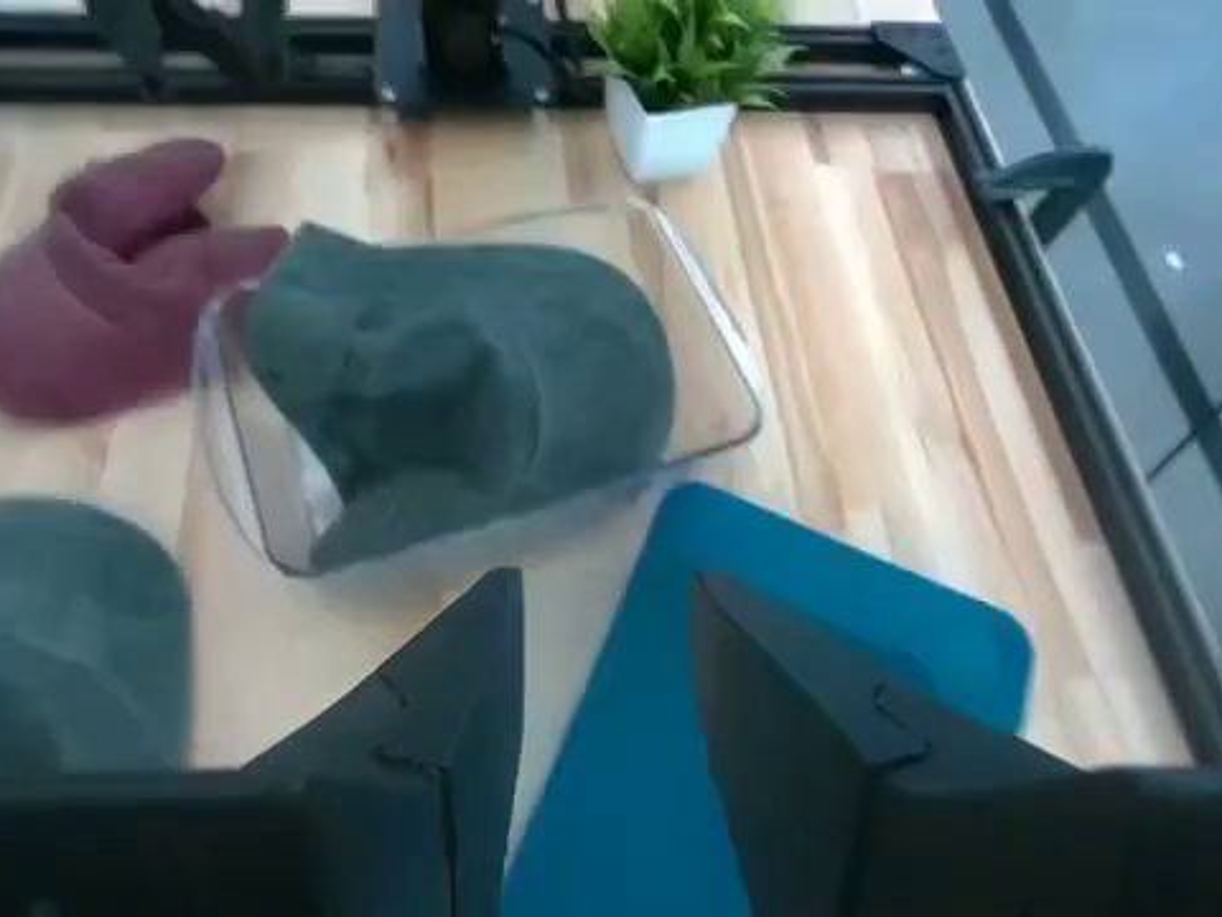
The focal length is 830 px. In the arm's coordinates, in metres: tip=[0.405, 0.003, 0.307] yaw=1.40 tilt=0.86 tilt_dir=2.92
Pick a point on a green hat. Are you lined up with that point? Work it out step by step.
Green hat: pixel (456, 383)
Spot straight below the gripper: (518, 824)
Error right in the image ≈ -0.035 m
Error up in the image ≈ 0.174 m
Image right, in the arm's axes = (cos(yaw), sin(yaw)) = (cos(1.40), sin(1.40)) = (0.170, 0.985)
Image up, in the arm's axes = (-sin(yaw), cos(yaw)) = (-0.985, 0.170)
Move = error right × image right + error up × image up = -0.035 × (0.170, 0.985) + 0.174 × (-0.985, 0.170) = (-0.177, -0.005) m
New position = tip + move = (0.405, 0.003) + (-0.177, -0.005) = (0.228, -0.002) m
Length of the move = √((-0.177)² + (-0.005)²) = 0.177 m
Lined up (within 0.02 m)? 0.177 ≥ 0.02, so no
